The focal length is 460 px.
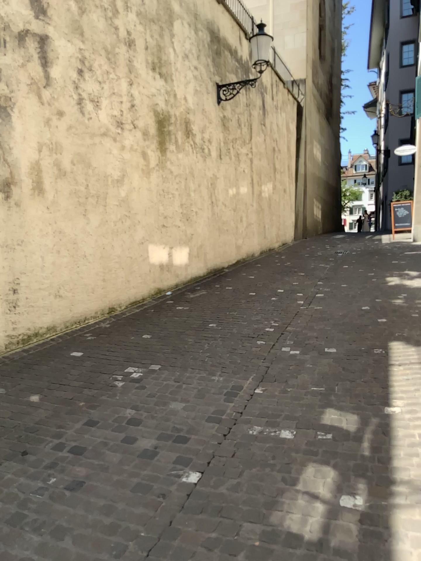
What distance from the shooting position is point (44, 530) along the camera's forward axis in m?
2.15

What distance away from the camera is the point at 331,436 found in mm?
2895

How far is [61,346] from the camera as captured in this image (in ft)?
15.7

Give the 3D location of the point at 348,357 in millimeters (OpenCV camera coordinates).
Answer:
(1285, 734, 4336)

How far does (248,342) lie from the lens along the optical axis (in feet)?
16.4

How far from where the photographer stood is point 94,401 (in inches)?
139

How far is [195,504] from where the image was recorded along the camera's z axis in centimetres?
234

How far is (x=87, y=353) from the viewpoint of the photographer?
4.60 meters

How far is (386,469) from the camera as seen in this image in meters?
2.50

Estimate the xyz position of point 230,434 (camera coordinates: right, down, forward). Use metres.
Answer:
(0.12, 1.02, 3.04)

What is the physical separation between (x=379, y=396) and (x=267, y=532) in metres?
1.66

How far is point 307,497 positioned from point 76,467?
129 cm

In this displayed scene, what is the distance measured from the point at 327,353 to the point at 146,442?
223 centimetres

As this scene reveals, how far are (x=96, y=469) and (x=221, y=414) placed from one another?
3.32 ft

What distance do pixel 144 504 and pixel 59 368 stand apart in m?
2.14

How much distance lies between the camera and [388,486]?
7.73 ft

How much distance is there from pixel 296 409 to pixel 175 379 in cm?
113

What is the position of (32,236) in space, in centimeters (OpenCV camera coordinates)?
(-191, -45, 497)
